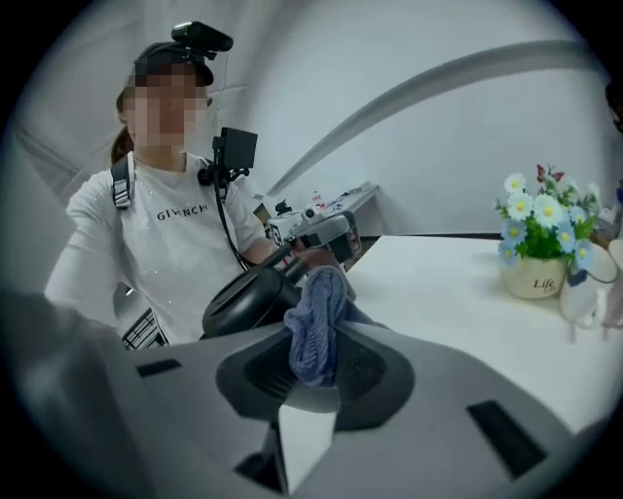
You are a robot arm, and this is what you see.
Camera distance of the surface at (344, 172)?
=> 1.7 m.
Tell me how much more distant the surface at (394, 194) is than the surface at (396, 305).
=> 1.2 m.
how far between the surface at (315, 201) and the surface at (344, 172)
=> 0.5 m.
